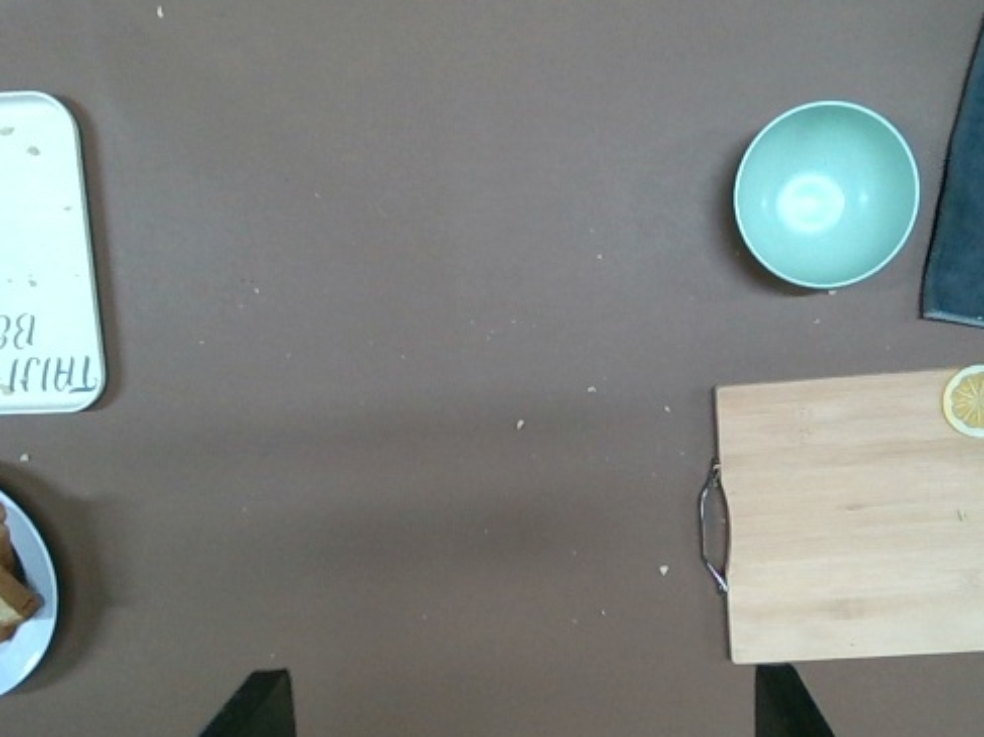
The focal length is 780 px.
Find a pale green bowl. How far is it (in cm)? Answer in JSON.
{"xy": [827, 180], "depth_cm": 60.7}
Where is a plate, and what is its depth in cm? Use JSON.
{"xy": [15, 330], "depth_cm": 67.0}
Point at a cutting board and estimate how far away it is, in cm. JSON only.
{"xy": [877, 517], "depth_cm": 63.6}
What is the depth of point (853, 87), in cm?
60.8
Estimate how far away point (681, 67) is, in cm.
61.3
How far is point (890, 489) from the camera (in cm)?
63.2
